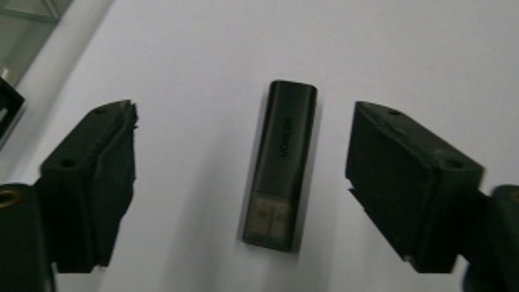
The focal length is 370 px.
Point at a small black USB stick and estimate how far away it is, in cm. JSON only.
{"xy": [282, 162], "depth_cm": 12.7}
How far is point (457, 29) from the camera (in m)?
0.160
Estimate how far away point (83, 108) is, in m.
0.152
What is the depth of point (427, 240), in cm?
7.0
